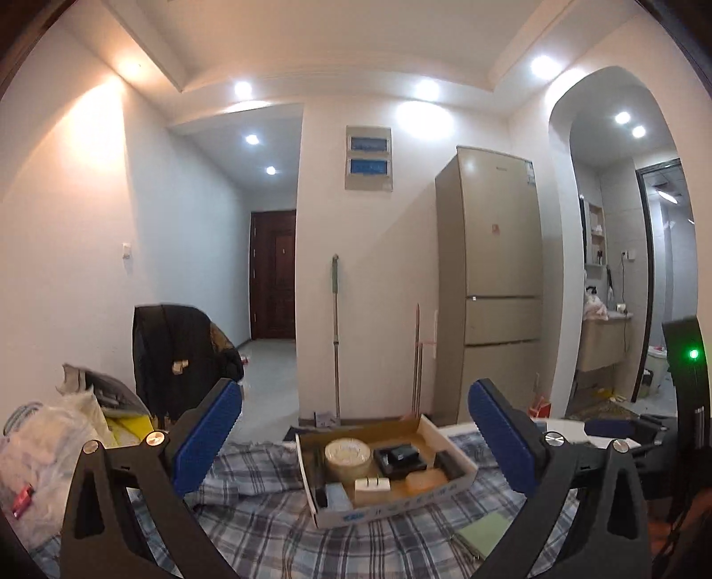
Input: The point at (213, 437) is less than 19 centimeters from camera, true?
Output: yes
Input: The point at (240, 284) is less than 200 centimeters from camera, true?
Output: no
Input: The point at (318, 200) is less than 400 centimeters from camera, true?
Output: yes
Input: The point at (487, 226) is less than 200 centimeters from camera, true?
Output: yes
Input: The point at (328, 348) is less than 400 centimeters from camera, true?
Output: yes
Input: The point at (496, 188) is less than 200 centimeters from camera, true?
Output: yes
